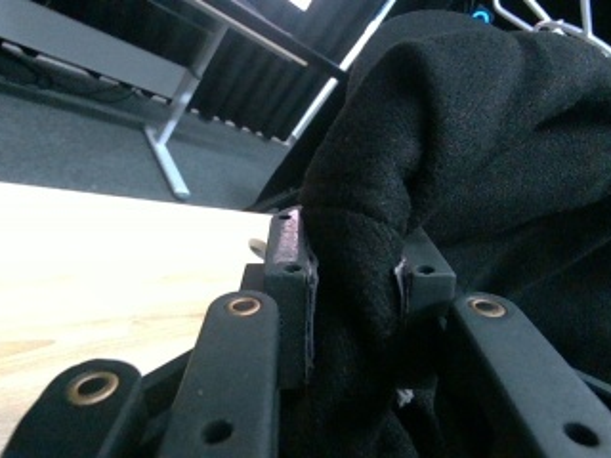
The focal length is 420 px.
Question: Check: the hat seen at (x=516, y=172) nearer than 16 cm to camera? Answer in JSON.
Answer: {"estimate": true}

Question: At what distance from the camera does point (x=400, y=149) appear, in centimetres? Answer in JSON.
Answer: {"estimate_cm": 8.7}

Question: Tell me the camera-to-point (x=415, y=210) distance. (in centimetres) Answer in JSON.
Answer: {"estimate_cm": 9.2}

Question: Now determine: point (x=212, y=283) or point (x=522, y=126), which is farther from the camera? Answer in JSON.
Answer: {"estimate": "point (x=212, y=283)"}

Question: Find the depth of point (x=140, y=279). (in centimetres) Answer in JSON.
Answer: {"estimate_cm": 43.6}

